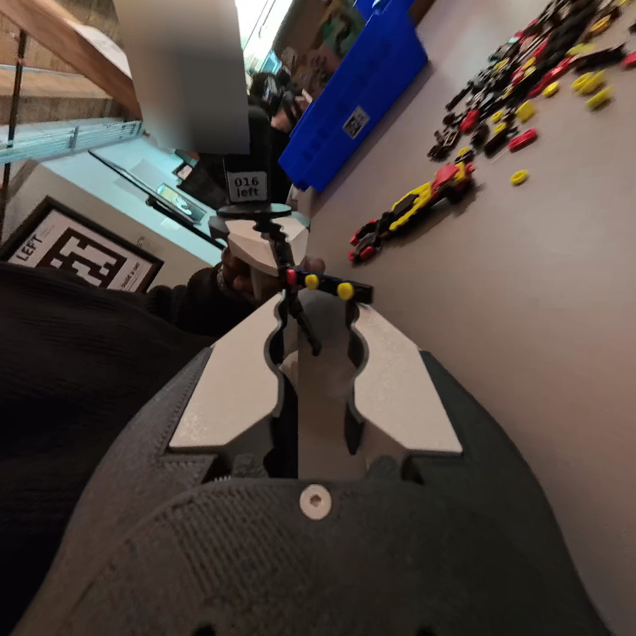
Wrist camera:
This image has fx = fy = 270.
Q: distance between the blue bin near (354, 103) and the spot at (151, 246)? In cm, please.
431.2cm

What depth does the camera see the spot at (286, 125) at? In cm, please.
93.7cm

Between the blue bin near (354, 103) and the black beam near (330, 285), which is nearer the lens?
the black beam

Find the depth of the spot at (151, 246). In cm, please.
390.4cm

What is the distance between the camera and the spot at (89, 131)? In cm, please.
387.9cm

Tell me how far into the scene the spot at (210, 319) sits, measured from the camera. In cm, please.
40.1cm

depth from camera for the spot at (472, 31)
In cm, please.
33.6cm

